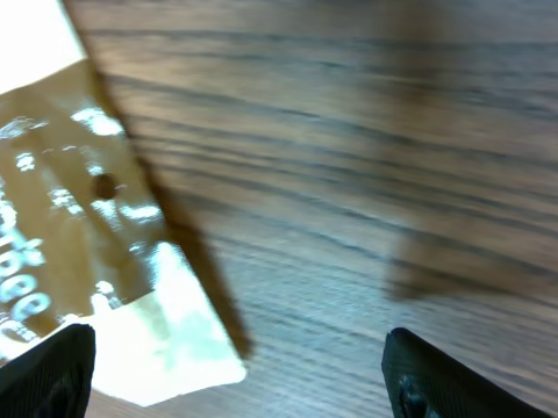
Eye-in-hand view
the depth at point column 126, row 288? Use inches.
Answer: About 4.8 inches.
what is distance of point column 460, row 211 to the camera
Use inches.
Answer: Roughly 3.8 inches from the viewpoint.
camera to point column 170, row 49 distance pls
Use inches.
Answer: Approximately 3.8 inches.
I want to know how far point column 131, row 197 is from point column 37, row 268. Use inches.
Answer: approx 1.8 inches
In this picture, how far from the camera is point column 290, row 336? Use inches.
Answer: About 4.9 inches.
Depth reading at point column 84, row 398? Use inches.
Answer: About 3.4 inches from the camera.
